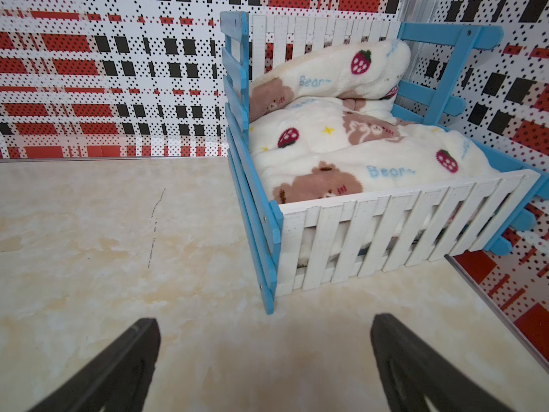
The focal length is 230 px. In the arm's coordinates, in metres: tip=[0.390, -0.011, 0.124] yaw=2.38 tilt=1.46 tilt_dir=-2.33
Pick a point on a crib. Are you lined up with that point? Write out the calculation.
Crib: pixel (483, 203)
Spot straight below the gripper: below the picture
Gap right in the picture ≈ 0.228 m
Gap up in the picture ≈ 0.149 m
Picture right, in the arm's axes = (cos(yaw), sin(yaw)) = (cos(2.38), sin(2.38)) = (-0.724, 0.690)
Picture up, in the arm's axes = (-sin(yaw), cos(yaw)) = (-0.690, -0.724)
Move = gap right × picture right + gap up × picture up = 0.228 × (-0.724, 0.690) + 0.149 × (-0.690, -0.724) = (-0.268, 0.049) m
Goal = tip + move = (0.390, -0.011) + (-0.268, 0.049) = (0.122, 0.038) m
Distance to move = √((-0.268)² + 0.049²) = 0.272 m
Lined up (within 0.02 m)? 0.272 ≥ 0.02, so no
